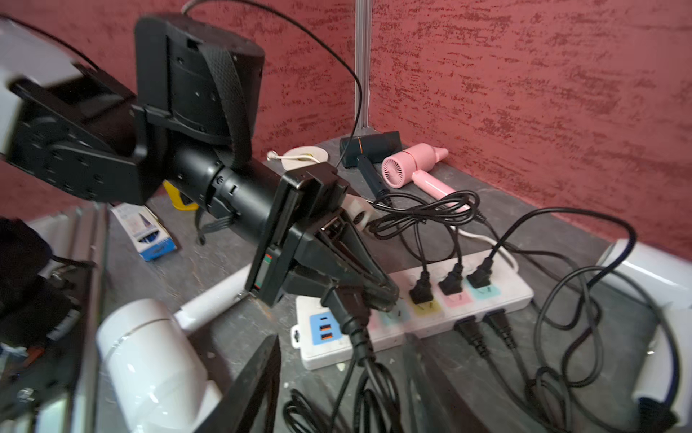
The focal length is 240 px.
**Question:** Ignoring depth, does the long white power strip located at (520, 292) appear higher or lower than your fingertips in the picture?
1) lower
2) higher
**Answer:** 2

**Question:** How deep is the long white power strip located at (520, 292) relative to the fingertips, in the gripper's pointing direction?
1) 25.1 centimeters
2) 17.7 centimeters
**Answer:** 2

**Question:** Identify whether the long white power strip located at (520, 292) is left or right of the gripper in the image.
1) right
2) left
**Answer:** 1

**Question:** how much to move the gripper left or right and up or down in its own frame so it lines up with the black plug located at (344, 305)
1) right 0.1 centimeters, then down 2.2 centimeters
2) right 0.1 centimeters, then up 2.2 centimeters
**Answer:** 1

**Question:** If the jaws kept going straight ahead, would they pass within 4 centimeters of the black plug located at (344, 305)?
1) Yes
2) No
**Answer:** 1

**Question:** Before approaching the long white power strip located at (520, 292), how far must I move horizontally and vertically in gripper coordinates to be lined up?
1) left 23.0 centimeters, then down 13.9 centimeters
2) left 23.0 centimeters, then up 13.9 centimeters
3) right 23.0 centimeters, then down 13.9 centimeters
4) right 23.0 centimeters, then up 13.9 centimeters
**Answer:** 3

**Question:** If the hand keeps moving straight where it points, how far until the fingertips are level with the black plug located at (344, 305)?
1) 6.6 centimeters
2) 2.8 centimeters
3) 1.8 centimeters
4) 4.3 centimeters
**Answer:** 4

